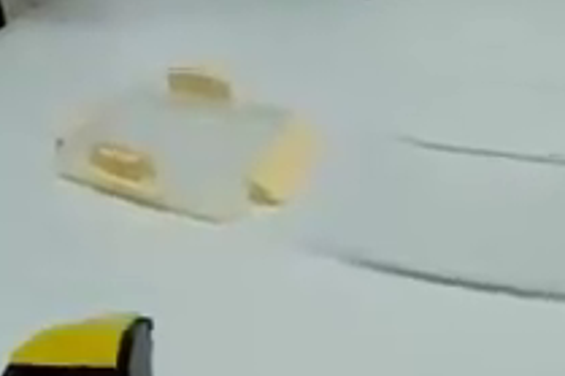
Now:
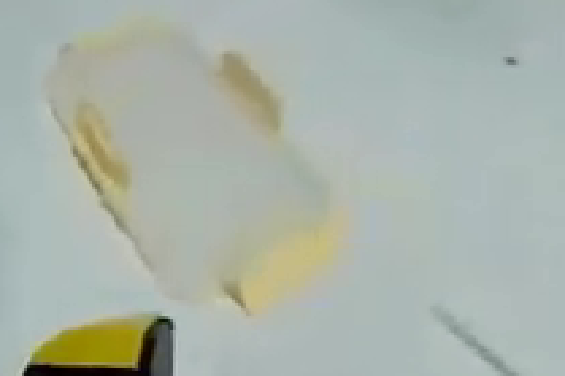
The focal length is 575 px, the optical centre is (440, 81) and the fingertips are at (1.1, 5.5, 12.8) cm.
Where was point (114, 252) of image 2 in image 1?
[166, 221]
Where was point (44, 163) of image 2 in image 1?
[85, 206]
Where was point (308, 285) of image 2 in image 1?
[307, 167]
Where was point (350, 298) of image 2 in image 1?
[340, 160]
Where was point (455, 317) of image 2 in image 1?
[423, 140]
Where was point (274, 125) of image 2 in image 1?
[228, 98]
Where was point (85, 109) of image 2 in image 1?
[98, 149]
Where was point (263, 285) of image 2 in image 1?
[277, 181]
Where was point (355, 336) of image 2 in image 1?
[357, 177]
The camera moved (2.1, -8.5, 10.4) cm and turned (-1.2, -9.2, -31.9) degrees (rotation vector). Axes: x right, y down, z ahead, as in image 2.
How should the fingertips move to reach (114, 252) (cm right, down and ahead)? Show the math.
In image 1: (166, 221)
Lens distortion: too large to triangulate
Depth by eye: about 22.5 cm
Right of the camera: about -15.0 cm
Down from the camera: about 7.9 cm
Offset = (right, down, depth) - fingertips = (-15.0, 7.9, 22.5) - (1.1, 5.5, 12.8) = (-16.1, 2.4, 9.7) cm
Between the fingers? no
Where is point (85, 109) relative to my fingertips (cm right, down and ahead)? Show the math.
In image 1: (98, 149)
Lens distortion: large, but it mostly cancels out here
Without the rotation = (98, 149) rotated by (1.2, 9.2, 31.9) degrees = (226, -20)
Parallax in x = 226 - 85 = 141 px
Pixels from centre = 226 - 440 = -214 px
Depth = (focal length * move right - pixels from centre * move ahead) / parallax = (575 * 2.1 - (-214) * 10.4) / 141 = (1207.5 - (-2225.6)) / 141 = 3433.1 / 141 = 24.3 cm
Right of the camera: about -17.4 cm
Down from the camera: about 1.4 cm
Offset = (right, down, depth) - fingertips = (-17.4, 1.4, 24.3) - (1.1, 5.5, 12.8) = (-18.5, -4.1, 11.5) cm
Between the fingers? no
